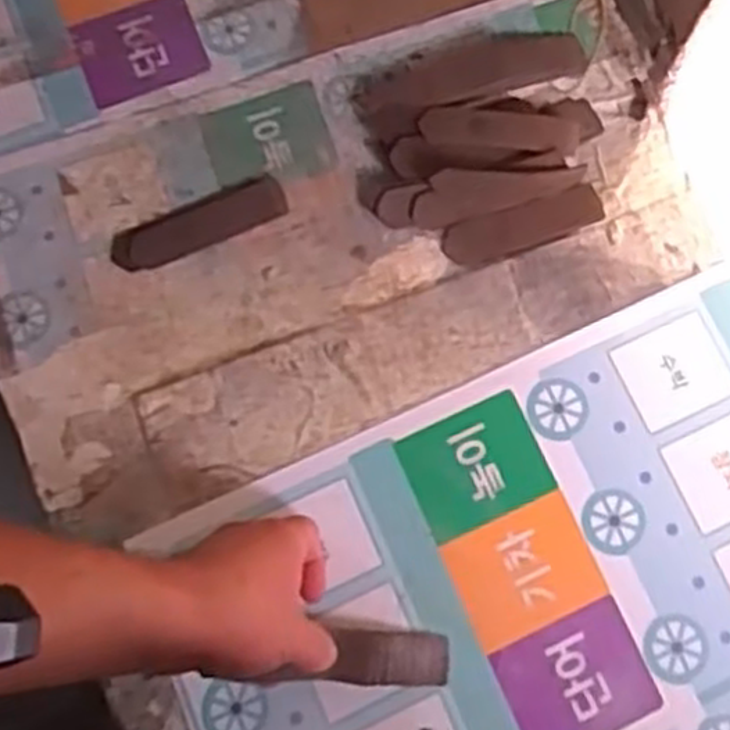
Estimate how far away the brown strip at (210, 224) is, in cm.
66.9
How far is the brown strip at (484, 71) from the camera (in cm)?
70.1
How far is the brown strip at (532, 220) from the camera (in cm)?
67.5
